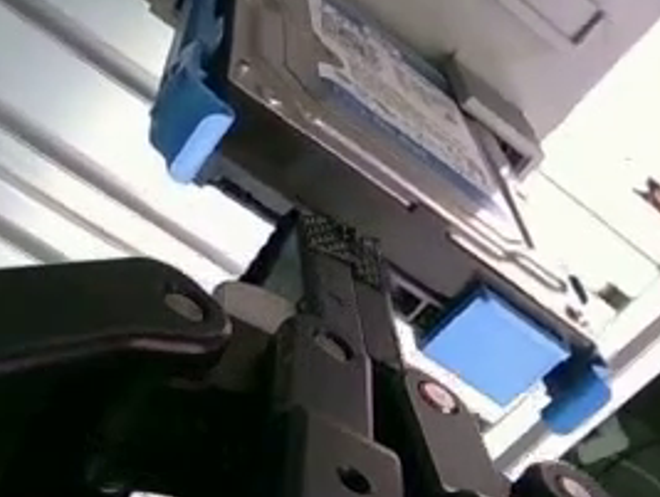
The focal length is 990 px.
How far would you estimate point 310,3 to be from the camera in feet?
0.914

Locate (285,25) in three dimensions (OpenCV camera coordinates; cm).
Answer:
(-1.1, -5.3, 23.9)

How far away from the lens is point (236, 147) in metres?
0.192

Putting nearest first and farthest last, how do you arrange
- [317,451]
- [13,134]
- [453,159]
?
[317,451]
[453,159]
[13,134]

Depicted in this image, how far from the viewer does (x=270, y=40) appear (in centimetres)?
22.1

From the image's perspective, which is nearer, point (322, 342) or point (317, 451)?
point (317, 451)

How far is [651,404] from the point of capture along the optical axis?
1.435 m

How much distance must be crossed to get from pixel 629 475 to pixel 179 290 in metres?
1.520

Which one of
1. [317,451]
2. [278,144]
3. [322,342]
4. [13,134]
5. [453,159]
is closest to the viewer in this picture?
[317,451]

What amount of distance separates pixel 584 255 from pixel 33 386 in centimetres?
32.6

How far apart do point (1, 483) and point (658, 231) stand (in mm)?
333

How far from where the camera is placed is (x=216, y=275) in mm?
388

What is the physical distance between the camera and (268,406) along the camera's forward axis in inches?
4.28

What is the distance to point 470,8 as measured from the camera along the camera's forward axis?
33.2 cm

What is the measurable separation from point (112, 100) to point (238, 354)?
25.0 centimetres

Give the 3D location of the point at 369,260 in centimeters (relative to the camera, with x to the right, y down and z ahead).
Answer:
(0.6, 0.2, 16.3)

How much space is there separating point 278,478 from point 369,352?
0.045 meters

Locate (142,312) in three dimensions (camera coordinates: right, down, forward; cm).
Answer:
(-2.0, 0.7, 10.5)

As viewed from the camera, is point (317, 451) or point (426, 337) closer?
point (317, 451)

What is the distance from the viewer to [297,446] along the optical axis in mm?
92

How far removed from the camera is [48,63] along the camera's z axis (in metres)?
0.343

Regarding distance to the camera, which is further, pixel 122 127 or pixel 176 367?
pixel 122 127

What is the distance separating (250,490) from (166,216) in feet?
0.926
